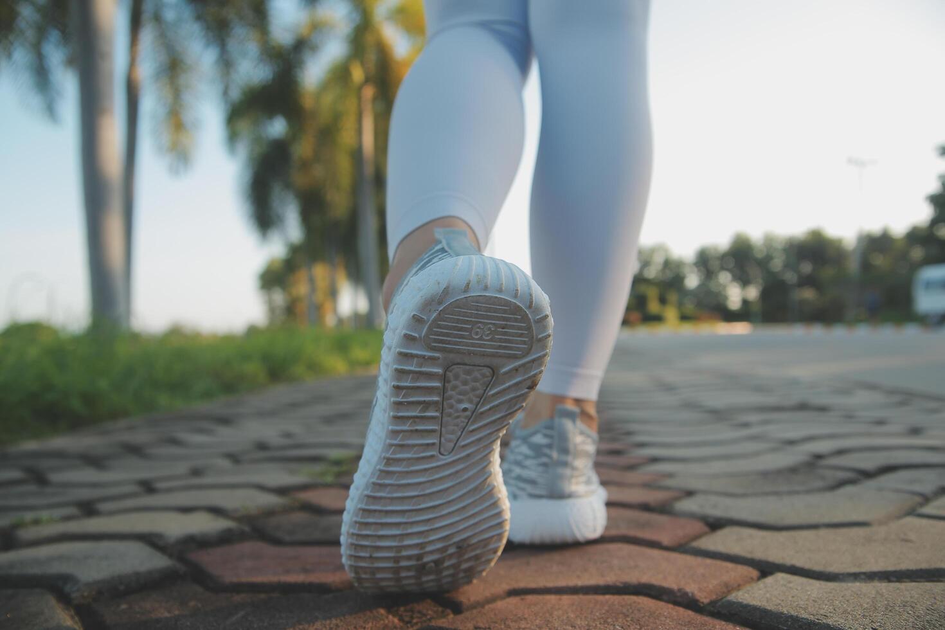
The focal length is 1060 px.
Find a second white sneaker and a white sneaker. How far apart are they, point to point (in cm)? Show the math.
Second white sneaker: at (554, 482), depth: about 87.8 cm
White sneaker: at (443, 420), depth: about 72.0 cm
Difference across the image: about 11.0 cm
Depth difference = 87.8 - 72.0 = 15.8 cm
Straight-line distance = sqrt(difference across the image^2 + depth difference^2) = sqrt(11.0^2 + 15.8^2) = 19.3 cm
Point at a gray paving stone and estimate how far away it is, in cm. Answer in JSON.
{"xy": [801, 507], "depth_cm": 98.8}
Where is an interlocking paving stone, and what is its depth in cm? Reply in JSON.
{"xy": [605, 575], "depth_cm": 81.6}
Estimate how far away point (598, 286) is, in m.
0.87
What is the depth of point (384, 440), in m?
0.72
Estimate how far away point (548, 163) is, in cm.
88.4
